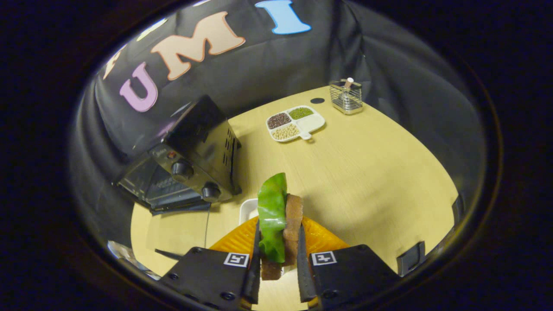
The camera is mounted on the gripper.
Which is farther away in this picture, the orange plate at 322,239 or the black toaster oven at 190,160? The black toaster oven
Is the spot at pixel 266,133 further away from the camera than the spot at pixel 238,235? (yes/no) Yes
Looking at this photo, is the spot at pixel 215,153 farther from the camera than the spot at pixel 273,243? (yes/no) Yes
